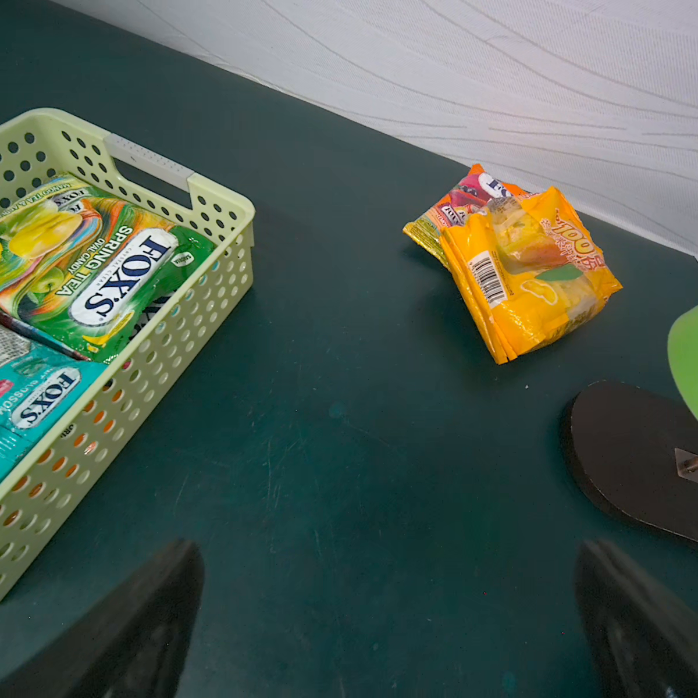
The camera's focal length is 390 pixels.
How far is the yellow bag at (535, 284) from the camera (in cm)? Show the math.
True span: about 14.7 cm
Edge pixels: (488, 202), (564, 334)
Span in pixels = sqrt((564 - 488)^2 + (334 - 202)^2) = 152 px
Distance from the camera = focal length * true span / span in pixels = 390 * 14.7 / 152 = 37.7 cm
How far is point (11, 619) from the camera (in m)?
0.230
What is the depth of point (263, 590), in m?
0.261
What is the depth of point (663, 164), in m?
0.472
